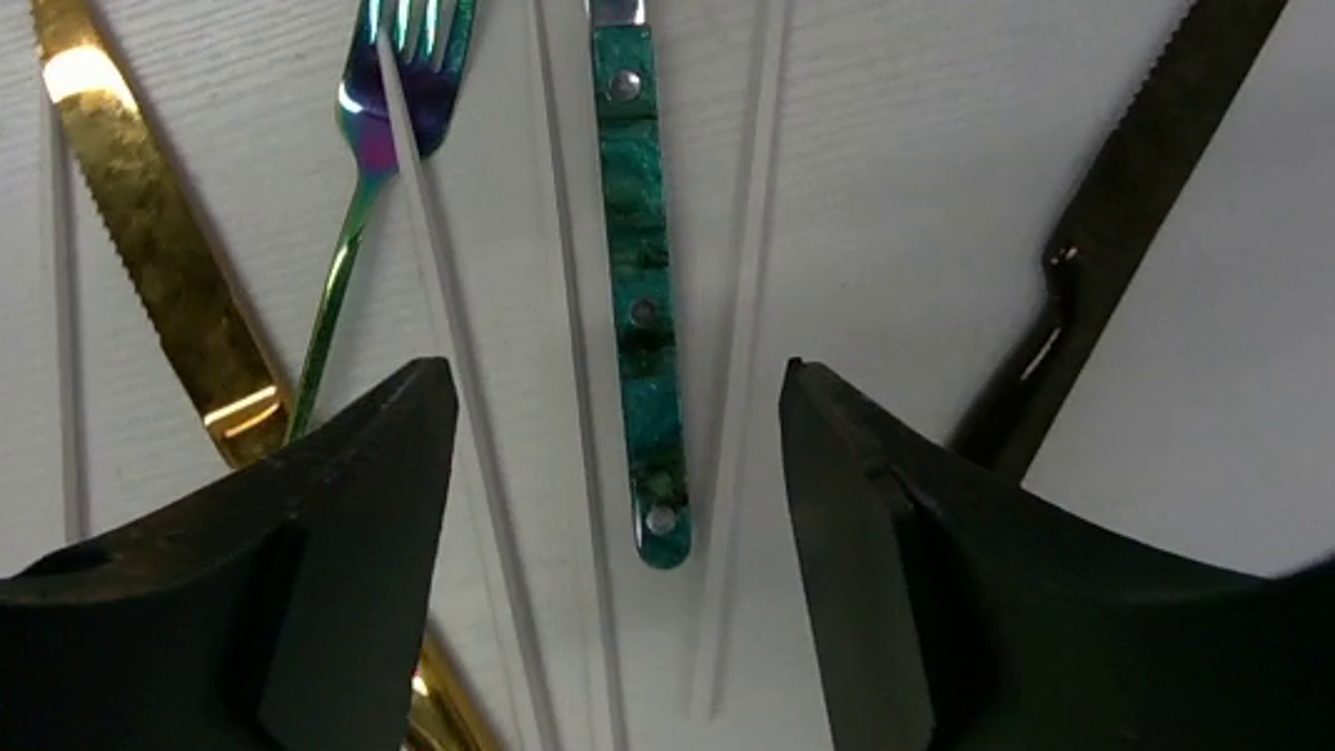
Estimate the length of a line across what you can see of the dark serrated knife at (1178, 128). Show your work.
Actual span ~ 1.9 cm
Edges: (1131, 102), (1207, 145)
Span in the image = sqrt((1207 - 1131)**2 + (145 - 102)**2) = 87 px
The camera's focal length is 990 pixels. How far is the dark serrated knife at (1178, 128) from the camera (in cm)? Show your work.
Distance = focal length * actual span / span in the image = 990 * 1.9 / 87 = 21.6 cm
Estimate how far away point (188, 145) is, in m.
0.203
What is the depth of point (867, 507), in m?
0.096
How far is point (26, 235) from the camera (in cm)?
20.4
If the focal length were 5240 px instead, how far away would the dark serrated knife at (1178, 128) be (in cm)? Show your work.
Distance = focal length * actual span / span in the image = 5240 * 1.9 / 87 = 114.4 cm
